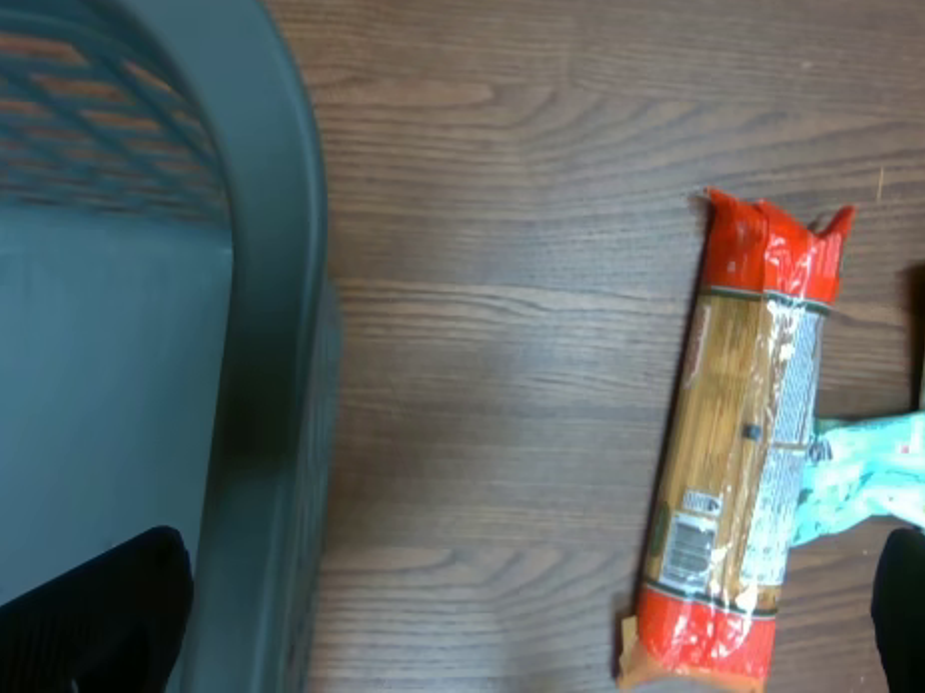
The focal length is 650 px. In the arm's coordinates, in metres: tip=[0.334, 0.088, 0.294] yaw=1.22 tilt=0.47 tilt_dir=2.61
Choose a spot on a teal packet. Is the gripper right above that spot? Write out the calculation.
Teal packet: at (900, 464)
Where the gripper would land: (473, 392)
Gap right in the picture ≈ 0.255 m
Gap up in the picture ≈ -0.039 m
Picture right, in the arm's axes = (cos(yaw), sin(yaw)) = (cos(1.22), sin(1.22)) = (0.344, 0.939)
Picture up, in the arm's axes = (-sin(yaw), cos(yaw)) = (-0.939, 0.344)
Move = gap right × picture right + gap up × picture up = 0.255 × (0.344, 0.939) + (-0.039) × (-0.939, 0.344) = (0.124, 0.226) m
Target = tip + move = (0.334, 0.088) + (0.124, 0.226) = (0.458, 0.314) m
Length of the move = √(0.124² + 0.226²) = 0.258 m
Lined up (within 0.02 m)? 0.258 ≥ 0.02, so no
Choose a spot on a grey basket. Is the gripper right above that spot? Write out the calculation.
Grey basket: at (112, 326)
Where the gripper would land: (473, 392)
Gap right in the picture ≈ -0.201 m
Gap up in the picture ≈ 0.036 m
Picture right, in the arm's axes = (cos(yaw), sin(yaw)) = (cos(1.22), sin(1.22)) = (0.344, 0.939)
Picture up, in the arm's axes = (-sin(yaw), cos(yaw)) = (-0.939, 0.344)
Move = gap right × picture right + gap up × picture up = -0.201 × (0.344, 0.939) + 0.036 × (-0.939, 0.344) = (-0.103, -0.176) m
Target = tip + move = (0.334, 0.088) + (-0.103, -0.176) = (0.231, -0.088) m
Length of the move = √((-0.103)² + (-0.176)²) = 0.204 m
Lined up (within 0.02 m)? 0.204 ≥ 0.02, so no
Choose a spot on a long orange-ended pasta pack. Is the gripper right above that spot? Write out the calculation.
Long orange-ended pasta pack: at (700, 634)
Where the gripper would land: (473, 392)
Gap right in the picture ≈ 0.133 m
Gap up in the picture ≈ -0.138 m
Picture right, in the arm's axes = (cos(yaw), sin(yaw)) = (cos(1.22), sin(1.22)) = (0.344, 0.939)
Picture up, in the arm's axes = (-sin(yaw), cos(yaw)) = (-0.939, 0.344)
Move = gap right × picture right + gap up × picture up = 0.133 × (0.344, 0.939) + (-0.138) × (-0.939, 0.344) = (0.175, 0.077) m
Target = tip + move = (0.334, 0.088) + (0.175, 0.077) = (0.509, 0.165) m
Length of the move = √(0.175² + 0.077²) = 0.191 m
Lined up (within 0.02 m)? 0.191 ≥ 0.02, so no
